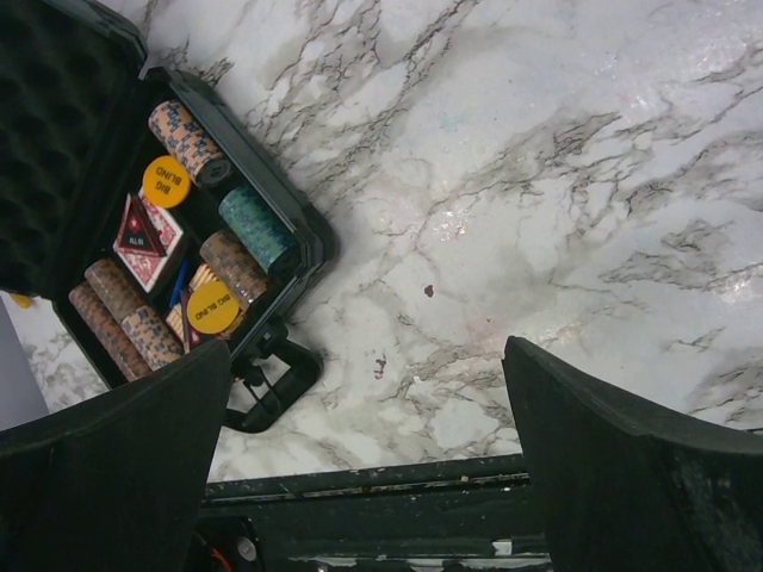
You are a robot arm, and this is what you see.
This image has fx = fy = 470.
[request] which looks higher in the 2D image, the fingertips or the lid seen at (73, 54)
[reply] the lid seen at (73, 54)
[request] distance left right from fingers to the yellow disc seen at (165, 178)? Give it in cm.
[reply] 19.7 cm left
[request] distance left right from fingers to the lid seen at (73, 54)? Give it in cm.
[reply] 24.2 cm left
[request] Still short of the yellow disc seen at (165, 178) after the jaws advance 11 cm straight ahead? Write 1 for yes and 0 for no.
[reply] 1
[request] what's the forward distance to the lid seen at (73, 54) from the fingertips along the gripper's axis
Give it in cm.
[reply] 30.2 cm
